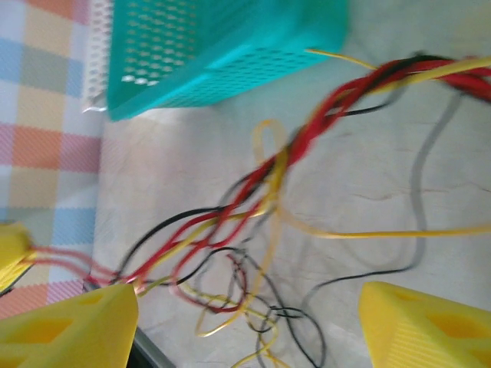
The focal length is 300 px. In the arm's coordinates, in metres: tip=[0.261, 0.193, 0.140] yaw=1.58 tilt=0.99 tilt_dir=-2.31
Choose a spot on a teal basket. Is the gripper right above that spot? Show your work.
Teal basket: pixel (182, 53)
Going straight down, the gripper lands at: (410, 263)
Gap right in the image ≈ -0.220 m
Gap up in the image ≈ 0.229 m
Image right, in the arm's axes = (cos(yaw), sin(yaw)) = (cos(1.58), sin(1.58)) = (-0.009, 1.000)
Image up, in the arm's axes = (-sin(yaw), cos(yaw)) = (-1.000, -0.009)
Move = gap right * image right + gap up * image up = -0.220 * (-0.009, 1.000) + 0.229 * (-1.000, -0.009) = (-0.227, -0.222) m
New position = tip + move = (0.261, 0.193) + (-0.227, -0.222) = (0.034, -0.029) m
Length of the move = sqrt((-0.227)^2 + (-0.222)^2) = 0.318 m
Lined up (within 0.02 m)? 0.318 >= 0.02, so no
